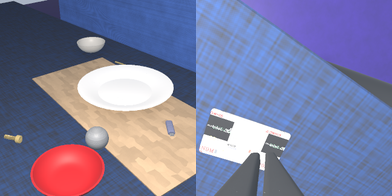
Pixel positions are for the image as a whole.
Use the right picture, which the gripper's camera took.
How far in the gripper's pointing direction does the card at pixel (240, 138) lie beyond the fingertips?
5.1 cm or so.
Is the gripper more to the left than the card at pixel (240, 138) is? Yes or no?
no
